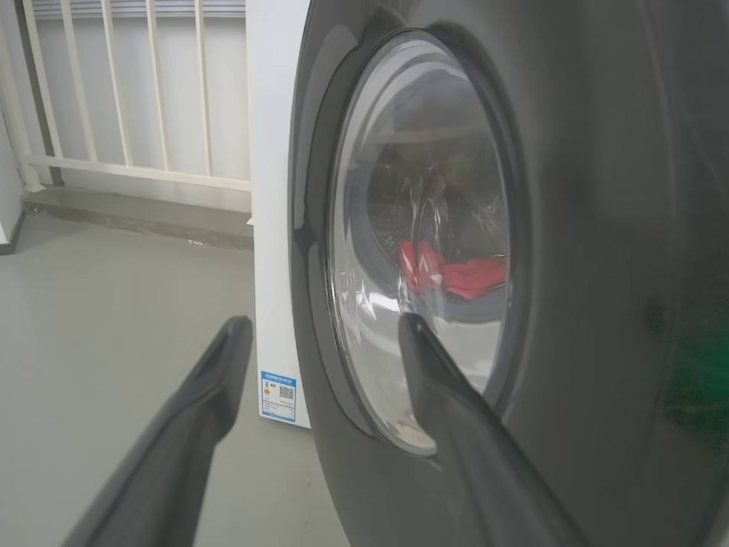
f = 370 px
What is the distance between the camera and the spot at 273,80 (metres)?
0.415 metres
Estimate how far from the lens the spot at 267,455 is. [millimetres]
643 millimetres
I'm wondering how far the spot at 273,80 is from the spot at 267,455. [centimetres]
59.6 centimetres
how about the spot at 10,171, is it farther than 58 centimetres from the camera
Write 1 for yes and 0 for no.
1
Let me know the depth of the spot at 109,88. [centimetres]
102.5 centimetres
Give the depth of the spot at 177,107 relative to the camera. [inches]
40.9 inches
